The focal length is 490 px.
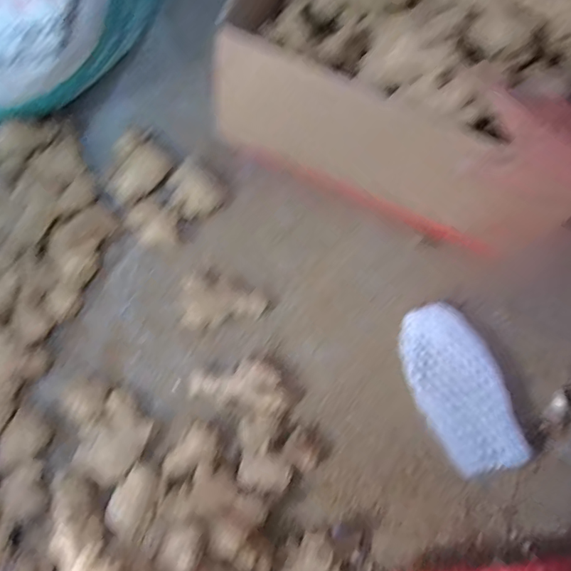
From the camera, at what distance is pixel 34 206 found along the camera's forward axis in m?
0.593

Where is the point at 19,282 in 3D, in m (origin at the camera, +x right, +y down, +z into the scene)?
(-0.308, -0.003, 0.566)

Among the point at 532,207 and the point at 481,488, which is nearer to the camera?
the point at 532,207

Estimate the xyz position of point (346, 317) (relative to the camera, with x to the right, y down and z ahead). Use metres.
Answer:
(0.077, 0.041, 0.624)

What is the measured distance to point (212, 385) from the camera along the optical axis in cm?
57.5

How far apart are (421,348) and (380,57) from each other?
0.327 m

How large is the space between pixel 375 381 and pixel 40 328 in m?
0.401

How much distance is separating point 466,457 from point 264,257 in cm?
33.4

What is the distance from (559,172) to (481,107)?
8.9cm

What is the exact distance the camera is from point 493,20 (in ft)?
1.678

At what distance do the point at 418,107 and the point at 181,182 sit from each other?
309mm

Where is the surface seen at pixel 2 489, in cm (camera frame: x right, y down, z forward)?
(-30.9, 22.3, 53.0)

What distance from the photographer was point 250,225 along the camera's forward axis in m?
0.646

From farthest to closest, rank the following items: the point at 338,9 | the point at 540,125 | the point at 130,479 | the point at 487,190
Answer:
the point at 338,9 → the point at 130,479 → the point at 487,190 → the point at 540,125

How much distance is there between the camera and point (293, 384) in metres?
0.597

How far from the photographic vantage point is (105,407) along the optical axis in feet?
1.829

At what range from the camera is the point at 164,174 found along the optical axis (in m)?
0.643

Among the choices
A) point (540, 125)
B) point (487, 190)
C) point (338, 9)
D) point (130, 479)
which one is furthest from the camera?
point (338, 9)

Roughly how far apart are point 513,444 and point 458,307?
0.577ft

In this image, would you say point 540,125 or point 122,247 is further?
point 122,247

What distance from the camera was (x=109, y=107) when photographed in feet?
2.312

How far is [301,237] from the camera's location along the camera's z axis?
651mm
